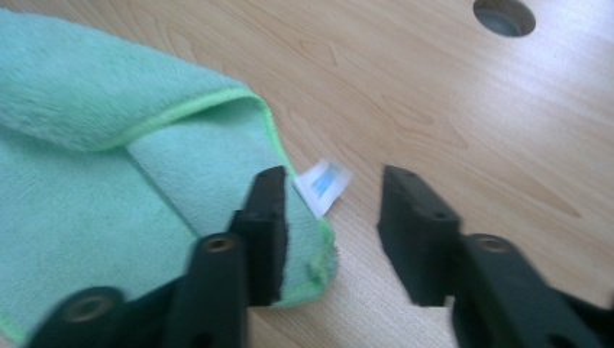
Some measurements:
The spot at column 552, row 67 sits 0.227 m from the camera.
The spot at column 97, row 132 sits 0.146 m from the camera.
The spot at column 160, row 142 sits 0.153 m from the camera.
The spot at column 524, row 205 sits 0.180 m from the camera.
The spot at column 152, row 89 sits 0.156 m from the camera.
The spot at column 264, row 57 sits 0.211 m from the camera.
